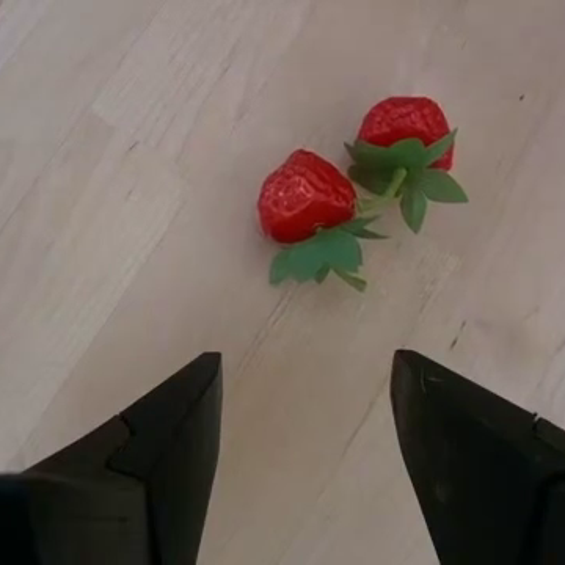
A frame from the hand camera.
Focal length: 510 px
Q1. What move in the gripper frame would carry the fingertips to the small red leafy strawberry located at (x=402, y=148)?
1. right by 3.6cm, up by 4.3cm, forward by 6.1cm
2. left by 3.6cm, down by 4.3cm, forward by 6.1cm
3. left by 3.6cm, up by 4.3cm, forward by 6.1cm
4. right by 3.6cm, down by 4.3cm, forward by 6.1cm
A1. 1.

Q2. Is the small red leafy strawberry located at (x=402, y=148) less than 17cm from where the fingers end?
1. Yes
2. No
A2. 1.

